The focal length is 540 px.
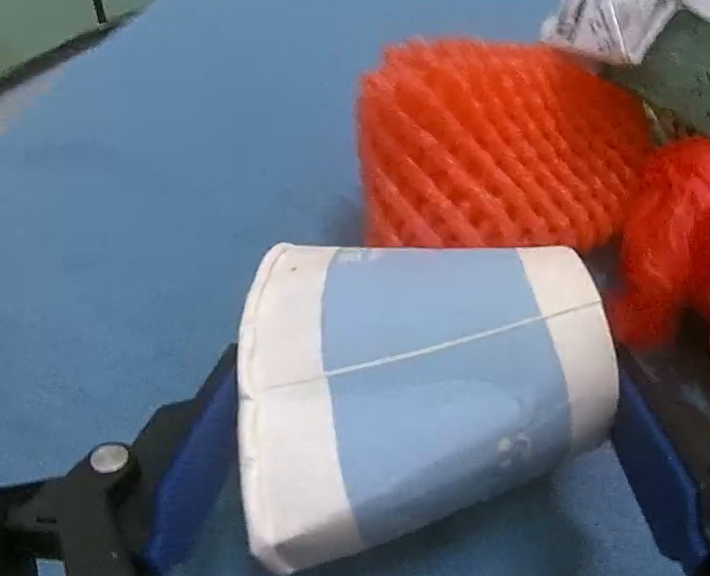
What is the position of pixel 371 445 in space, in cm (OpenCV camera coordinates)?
(0.2, 3.0, 9.8)

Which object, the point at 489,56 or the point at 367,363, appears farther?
the point at 489,56

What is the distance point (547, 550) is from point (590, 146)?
0.407ft

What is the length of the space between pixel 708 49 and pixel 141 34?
325 millimetres

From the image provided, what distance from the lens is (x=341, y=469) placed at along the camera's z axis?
0.096 meters

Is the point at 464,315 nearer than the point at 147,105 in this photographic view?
Yes

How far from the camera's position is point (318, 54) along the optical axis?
271 mm

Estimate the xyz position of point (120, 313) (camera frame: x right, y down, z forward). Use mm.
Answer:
(-84, 11, 177)

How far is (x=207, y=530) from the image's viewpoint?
0.133m

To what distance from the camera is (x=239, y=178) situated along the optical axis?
214mm

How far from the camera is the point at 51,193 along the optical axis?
0.217 metres

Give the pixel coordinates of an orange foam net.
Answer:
(496, 145)

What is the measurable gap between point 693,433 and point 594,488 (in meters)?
0.063

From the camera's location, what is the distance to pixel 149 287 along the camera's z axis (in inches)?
7.22

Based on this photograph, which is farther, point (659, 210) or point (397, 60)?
point (397, 60)

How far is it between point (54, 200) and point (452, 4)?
0.261 meters

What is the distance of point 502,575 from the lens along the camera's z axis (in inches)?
4.78

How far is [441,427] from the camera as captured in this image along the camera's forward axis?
9.7 centimetres
